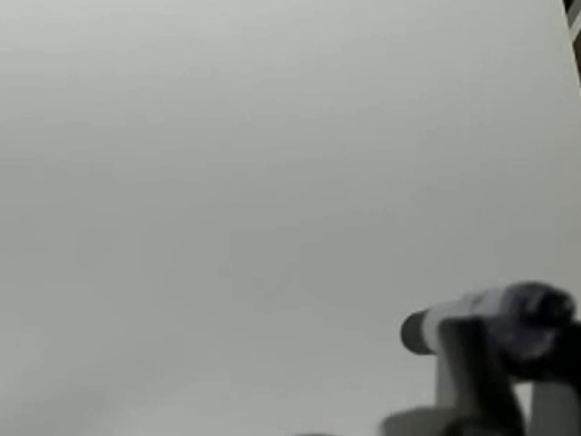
What's the range from the camera to point 176,316?
(1) 0.410m (2) 0.216m
1
What's the depth to point 482,241?
(1) 0.310m (2) 0.587m (3) 0.164m
2
I need to know: is point 491,271 nearer the camera than point 344,311 is?
(1) No (2) Yes
1
Estimate the camera's range to point 250,214.
(1) 0.707m (2) 1.127m (3) 0.444m (4) 1.794m
3
Which one is farther, camera-wise: point 193,314 or point 474,3?
(1) point 193,314 (2) point 474,3
2
What's the as-the-crow-flies distance from point 491,271 to point 193,314?
(1) 0.233m (2) 0.461m
1
